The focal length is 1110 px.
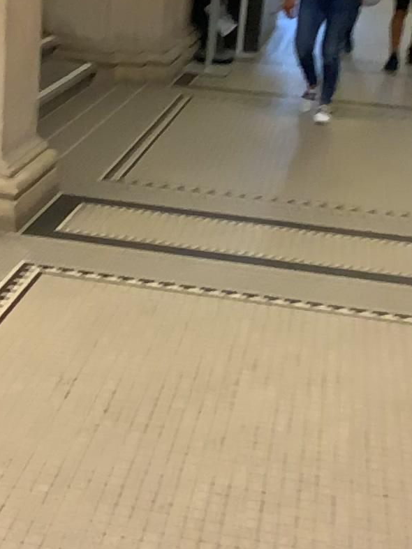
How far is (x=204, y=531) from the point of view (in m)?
2.65

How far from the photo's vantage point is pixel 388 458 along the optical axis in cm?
310

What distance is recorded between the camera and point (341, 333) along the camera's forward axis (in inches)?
155

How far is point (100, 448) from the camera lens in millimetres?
2981

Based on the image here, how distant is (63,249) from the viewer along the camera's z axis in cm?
451

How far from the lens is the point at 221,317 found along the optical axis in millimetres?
3978

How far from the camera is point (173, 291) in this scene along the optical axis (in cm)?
419

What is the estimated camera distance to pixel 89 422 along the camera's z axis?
3115 millimetres
